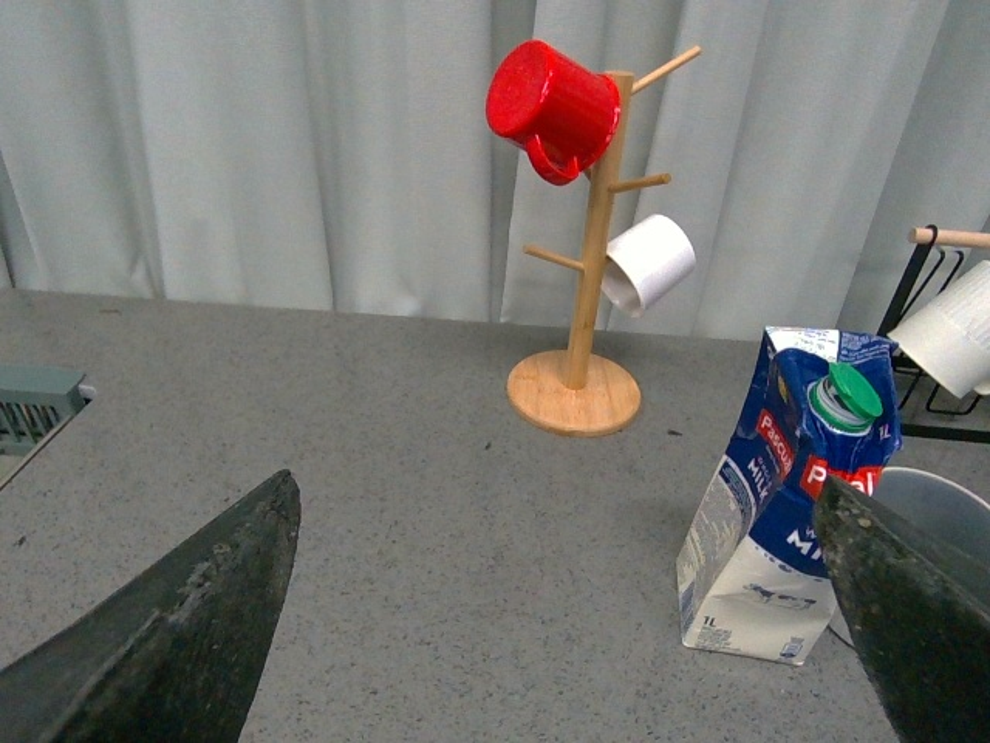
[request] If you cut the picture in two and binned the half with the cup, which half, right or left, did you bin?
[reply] Right
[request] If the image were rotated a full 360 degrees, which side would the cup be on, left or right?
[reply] Right
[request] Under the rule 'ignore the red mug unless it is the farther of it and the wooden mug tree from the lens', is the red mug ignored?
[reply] Yes
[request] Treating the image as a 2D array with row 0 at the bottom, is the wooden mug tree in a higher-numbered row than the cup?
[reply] No
